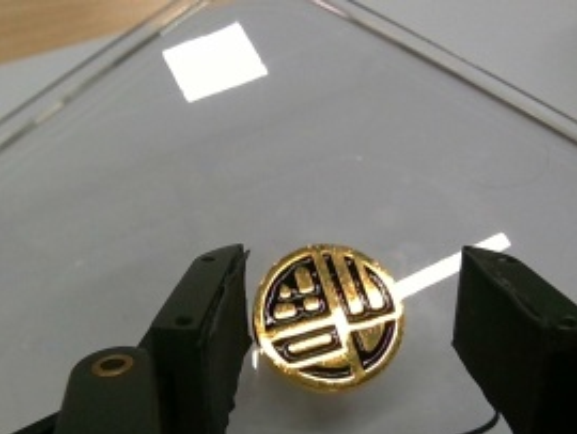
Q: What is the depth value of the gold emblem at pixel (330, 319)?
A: 102 mm.
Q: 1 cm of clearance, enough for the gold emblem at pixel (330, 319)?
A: No.
